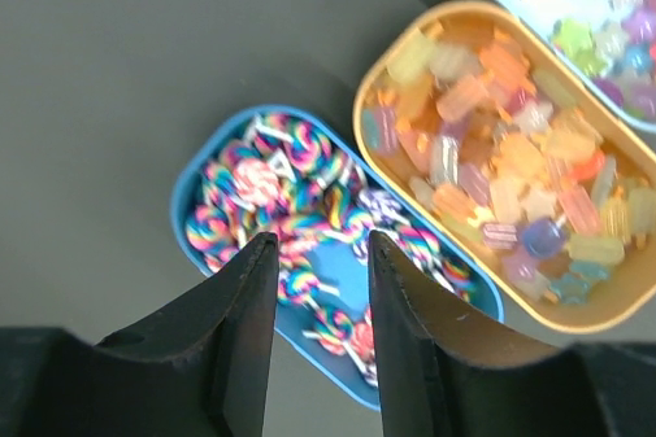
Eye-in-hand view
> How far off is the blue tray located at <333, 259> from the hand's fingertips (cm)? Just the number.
16.2
